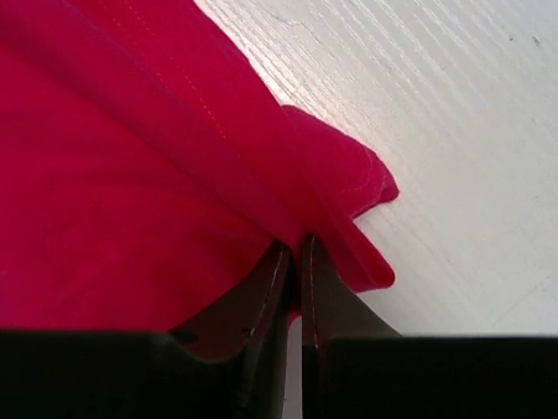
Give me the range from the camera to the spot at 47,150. Roughly 6.3 inches from the viewpoint.
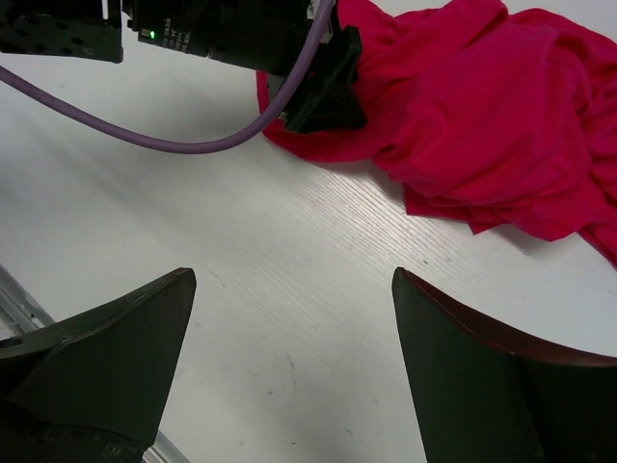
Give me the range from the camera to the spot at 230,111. Roughly 16.2 inches from the viewpoint.
